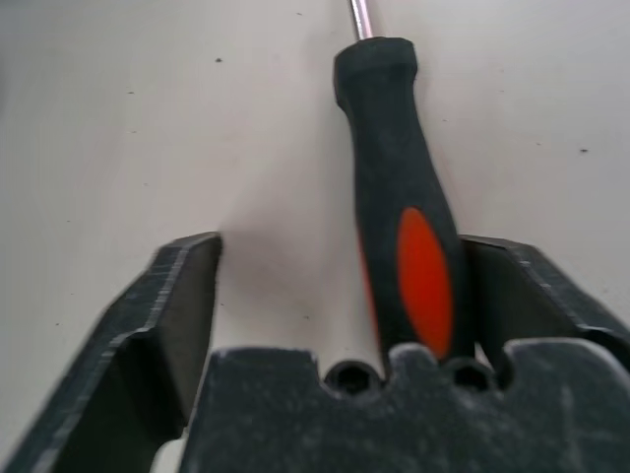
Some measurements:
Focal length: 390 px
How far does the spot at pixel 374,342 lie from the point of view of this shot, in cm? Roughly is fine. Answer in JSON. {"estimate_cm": 10}
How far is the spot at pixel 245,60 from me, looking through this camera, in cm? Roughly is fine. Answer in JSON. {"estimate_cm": 11}
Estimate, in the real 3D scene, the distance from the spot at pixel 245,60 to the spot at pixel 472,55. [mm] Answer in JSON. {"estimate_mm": 63}
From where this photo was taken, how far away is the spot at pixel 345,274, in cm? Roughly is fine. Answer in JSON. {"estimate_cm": 10}
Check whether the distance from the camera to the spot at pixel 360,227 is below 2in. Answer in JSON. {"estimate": false}
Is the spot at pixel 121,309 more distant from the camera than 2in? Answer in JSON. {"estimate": true}
